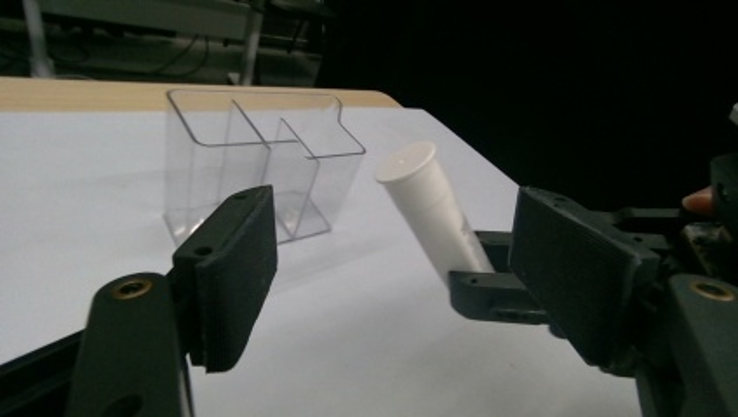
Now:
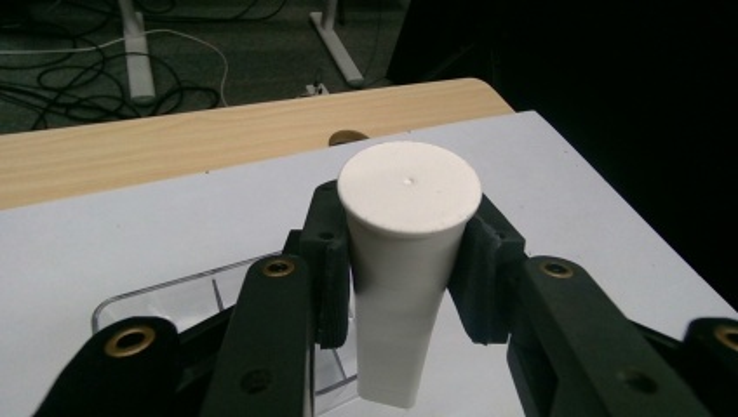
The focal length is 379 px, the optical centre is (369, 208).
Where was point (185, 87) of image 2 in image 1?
hidden
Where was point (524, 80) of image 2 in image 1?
hidden
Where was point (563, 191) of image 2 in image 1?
[443, 151]
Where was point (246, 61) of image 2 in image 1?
hidden
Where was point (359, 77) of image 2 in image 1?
hidden
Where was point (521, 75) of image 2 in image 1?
hidden
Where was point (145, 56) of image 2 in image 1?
hidden
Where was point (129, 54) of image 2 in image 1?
hidden
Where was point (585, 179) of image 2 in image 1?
[458, 147]
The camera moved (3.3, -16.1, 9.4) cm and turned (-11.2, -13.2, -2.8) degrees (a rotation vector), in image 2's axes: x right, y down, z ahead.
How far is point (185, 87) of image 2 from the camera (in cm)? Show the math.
Match in image 1: hidden, so can't triangulate
Depth: about 122.9 cm
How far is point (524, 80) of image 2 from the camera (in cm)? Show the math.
Match in image 1: hidden, so can't triangulate
Depth: about 105.5 cm
